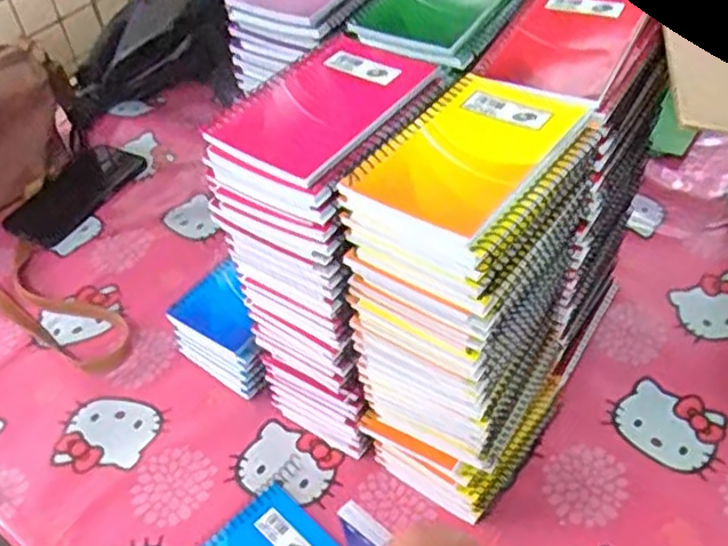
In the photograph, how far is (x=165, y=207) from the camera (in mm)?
847

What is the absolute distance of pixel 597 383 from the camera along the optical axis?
24.76 inches

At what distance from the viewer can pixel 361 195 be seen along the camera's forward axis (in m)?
0.39

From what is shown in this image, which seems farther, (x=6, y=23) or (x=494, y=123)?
(x=6, y=23)

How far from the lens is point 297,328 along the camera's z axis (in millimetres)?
534

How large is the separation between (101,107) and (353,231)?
0.68 metres

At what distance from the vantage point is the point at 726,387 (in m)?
0.61

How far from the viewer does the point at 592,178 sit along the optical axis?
457 mm

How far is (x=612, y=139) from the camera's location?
460mm

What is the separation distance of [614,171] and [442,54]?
0.14 metres

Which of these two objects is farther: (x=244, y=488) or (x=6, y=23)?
(x=6, y=23)

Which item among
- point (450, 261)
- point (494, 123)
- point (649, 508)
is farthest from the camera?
point (649, 508)

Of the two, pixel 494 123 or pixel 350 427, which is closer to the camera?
pixel 494 123

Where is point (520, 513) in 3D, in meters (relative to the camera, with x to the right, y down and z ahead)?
(0.117, 0.180, 0.557)

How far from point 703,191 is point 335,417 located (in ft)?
1.58

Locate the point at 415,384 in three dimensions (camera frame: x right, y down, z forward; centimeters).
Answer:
(3.3, 7.2, 47.8)

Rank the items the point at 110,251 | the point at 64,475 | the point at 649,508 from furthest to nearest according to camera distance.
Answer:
the point at 110,251
the point at 64,475
the point at 649,508

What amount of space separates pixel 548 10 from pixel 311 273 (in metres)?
0.25

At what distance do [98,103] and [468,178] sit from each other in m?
0.72

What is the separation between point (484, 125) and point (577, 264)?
0.15 m

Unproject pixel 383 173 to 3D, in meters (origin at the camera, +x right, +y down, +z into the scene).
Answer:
(0.010, -0.054, 0.401)

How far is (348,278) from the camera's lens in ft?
1.48

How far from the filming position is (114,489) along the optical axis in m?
0.59
